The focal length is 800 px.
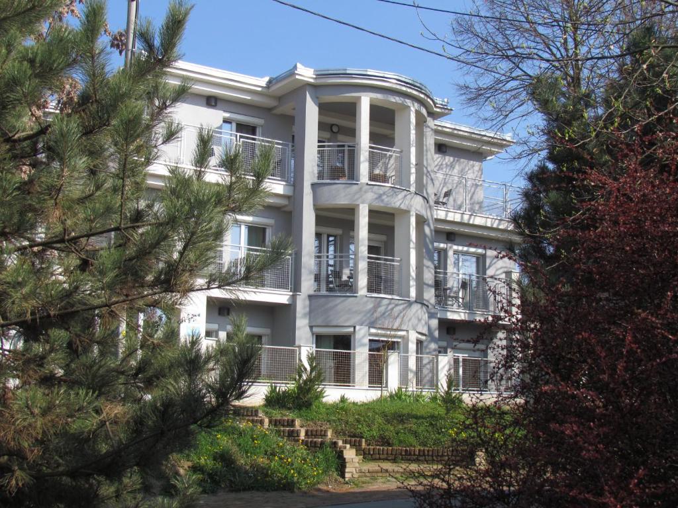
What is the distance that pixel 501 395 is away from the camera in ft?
22.3

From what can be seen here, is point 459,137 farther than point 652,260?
Yes

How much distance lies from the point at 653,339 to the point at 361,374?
55.1 feet

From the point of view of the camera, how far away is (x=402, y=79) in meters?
24.5

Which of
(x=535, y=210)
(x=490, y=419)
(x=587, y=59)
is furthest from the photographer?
(x=535, y=210)

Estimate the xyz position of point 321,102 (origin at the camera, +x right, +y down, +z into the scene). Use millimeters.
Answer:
(-545, -4718, 24781)

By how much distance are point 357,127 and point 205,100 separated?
4.74 meters

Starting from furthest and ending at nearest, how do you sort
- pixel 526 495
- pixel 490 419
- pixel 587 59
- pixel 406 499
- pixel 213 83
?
pixel 213 83 → pixel 406 499 → pixel 587 59 → pixel 490 419 → pixel 526 495

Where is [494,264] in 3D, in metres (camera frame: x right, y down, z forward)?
(5.56, 0.37, 28.56)

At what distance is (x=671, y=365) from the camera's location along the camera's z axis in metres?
5.44

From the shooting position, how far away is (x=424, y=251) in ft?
84.9

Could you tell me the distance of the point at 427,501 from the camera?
6.59 m

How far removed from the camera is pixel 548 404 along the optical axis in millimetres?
6039

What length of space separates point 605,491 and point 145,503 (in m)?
3.97

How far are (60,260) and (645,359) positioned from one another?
502 cm

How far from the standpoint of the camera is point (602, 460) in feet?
17.0

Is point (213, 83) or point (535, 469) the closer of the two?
point (535, 469)

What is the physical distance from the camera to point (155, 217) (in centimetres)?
714

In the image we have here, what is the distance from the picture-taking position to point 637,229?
19.9 feet

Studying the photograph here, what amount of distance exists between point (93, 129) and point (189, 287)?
1.67 m

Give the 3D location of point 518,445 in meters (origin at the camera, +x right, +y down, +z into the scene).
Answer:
(1.37, 1.47, 6.10)

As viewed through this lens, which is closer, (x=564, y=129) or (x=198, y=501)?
(x=198, y=501)

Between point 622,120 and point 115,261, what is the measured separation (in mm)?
9258
